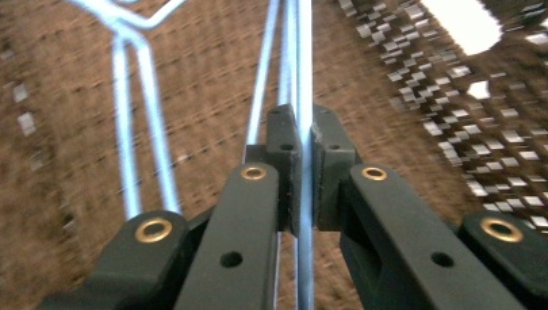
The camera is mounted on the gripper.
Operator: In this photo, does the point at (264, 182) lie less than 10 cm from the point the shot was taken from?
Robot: yep
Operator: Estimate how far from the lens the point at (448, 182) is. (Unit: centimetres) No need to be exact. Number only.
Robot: 22
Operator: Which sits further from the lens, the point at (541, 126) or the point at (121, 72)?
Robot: point at (121, 72)
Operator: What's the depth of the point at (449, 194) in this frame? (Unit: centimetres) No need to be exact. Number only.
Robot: 21
